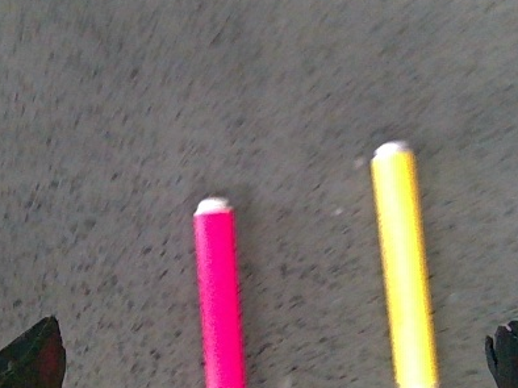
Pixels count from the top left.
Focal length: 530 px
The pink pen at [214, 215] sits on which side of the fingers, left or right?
Left
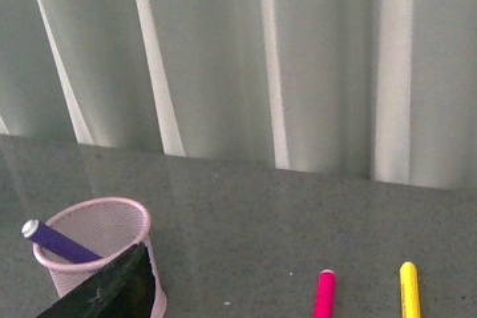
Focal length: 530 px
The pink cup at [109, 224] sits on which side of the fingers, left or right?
Left
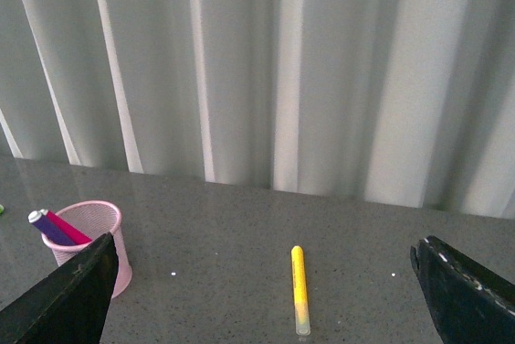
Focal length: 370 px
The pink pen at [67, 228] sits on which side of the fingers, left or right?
Left
